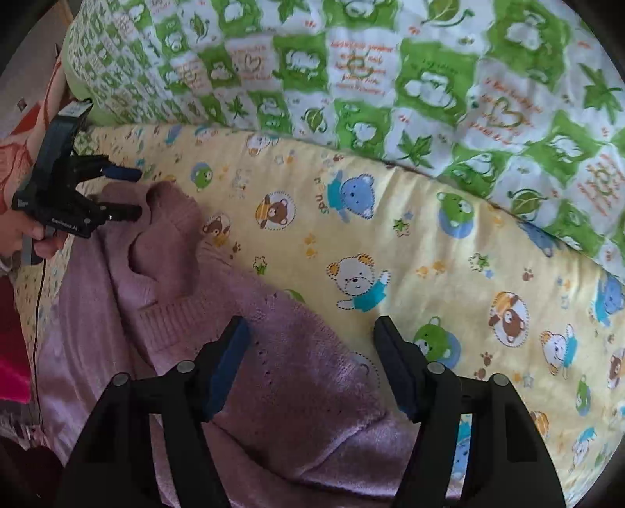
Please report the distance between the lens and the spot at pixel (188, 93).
The spot at pixel (188, 93) appears at a camera distance of 177 mm.
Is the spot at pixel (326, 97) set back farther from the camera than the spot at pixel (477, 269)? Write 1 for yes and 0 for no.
1
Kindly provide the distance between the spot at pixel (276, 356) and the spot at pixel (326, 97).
The real-world distance between the spot at pixel (276, 356) and the spot at pixel (326, 97) is approximately 152 mm.
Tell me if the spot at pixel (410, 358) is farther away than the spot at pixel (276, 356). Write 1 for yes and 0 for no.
0
